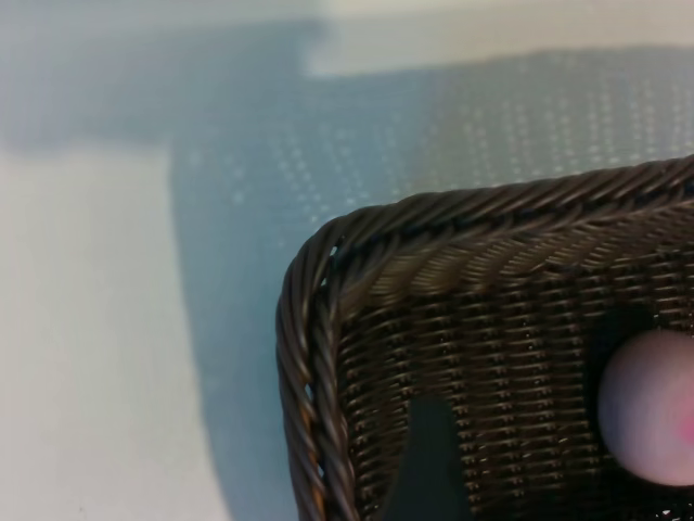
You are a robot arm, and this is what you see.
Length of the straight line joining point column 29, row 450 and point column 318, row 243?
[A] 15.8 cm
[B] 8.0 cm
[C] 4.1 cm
A
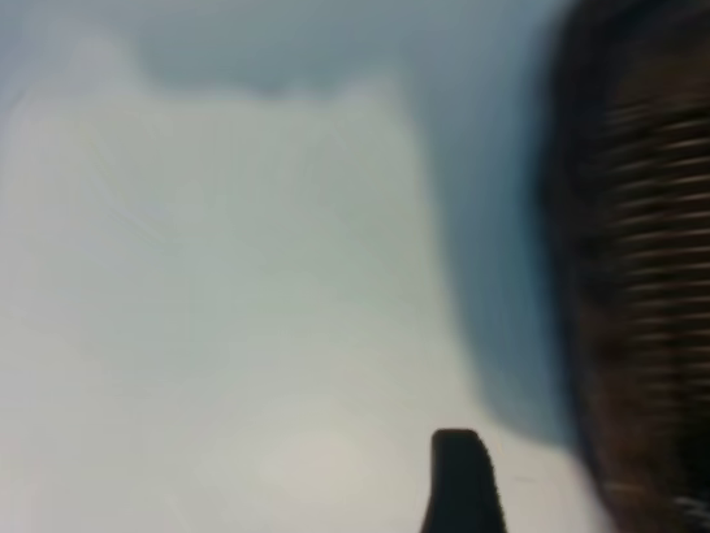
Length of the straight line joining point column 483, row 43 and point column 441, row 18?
1.9 cm.
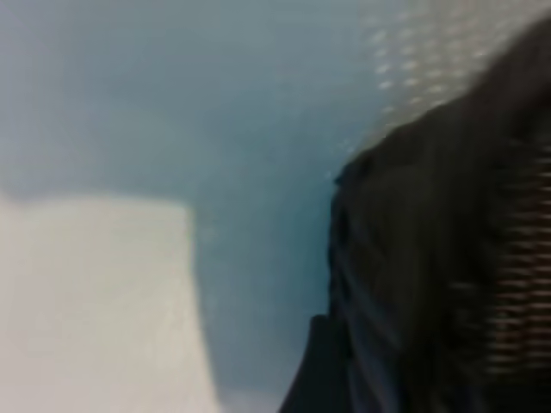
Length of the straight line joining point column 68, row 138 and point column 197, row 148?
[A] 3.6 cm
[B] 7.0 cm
A
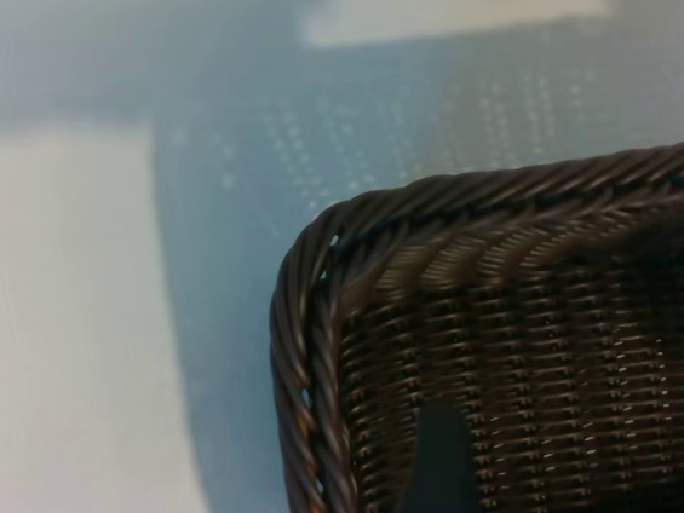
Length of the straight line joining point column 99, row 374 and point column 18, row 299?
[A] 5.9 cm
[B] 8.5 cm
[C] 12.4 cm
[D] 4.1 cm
D
